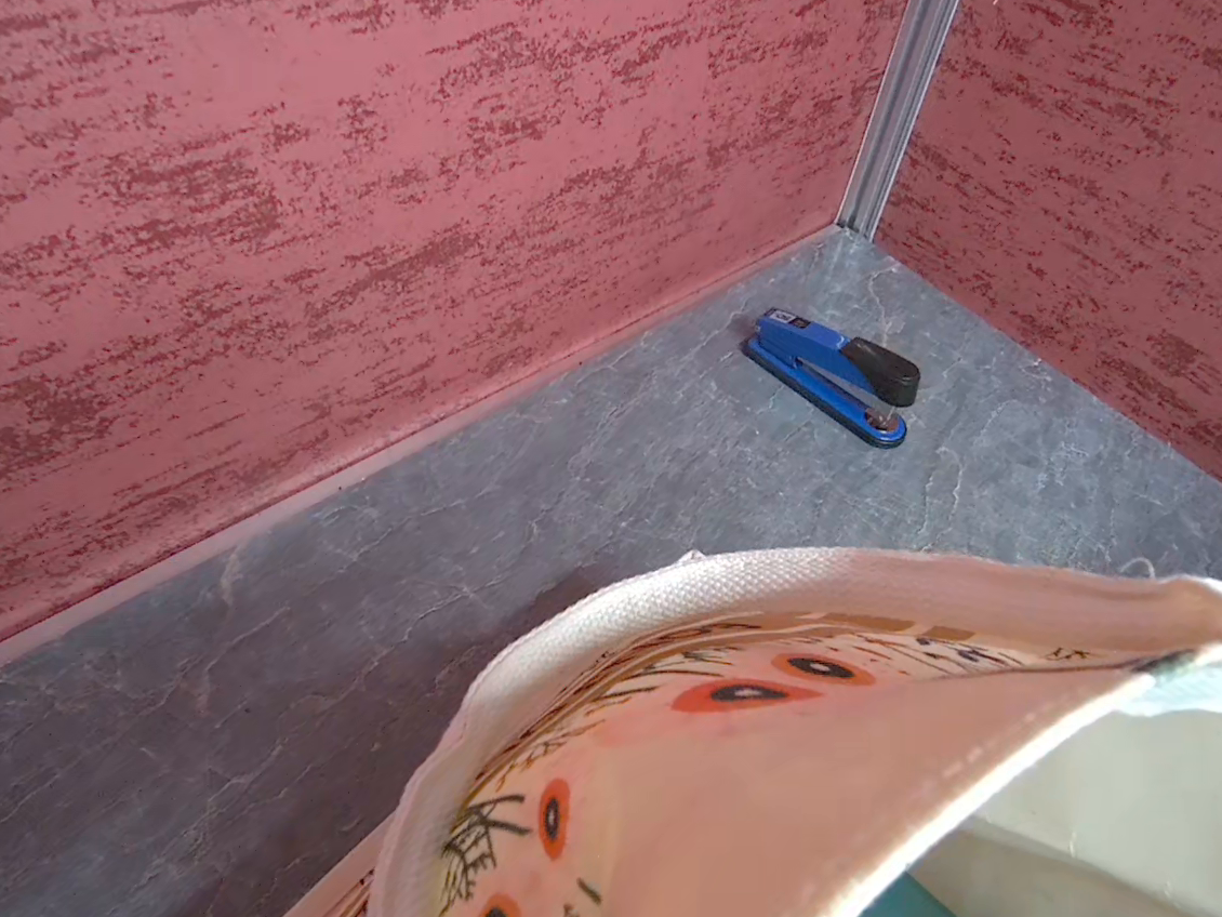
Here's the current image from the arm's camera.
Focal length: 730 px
- The blue stapler @ (841,371) — real length in cm? Roughly is fine. Number only.
= 13
- What distance is the blue stapler @ (841,371) from the camera at in cm? Roughly is fine. Number only.
= 60
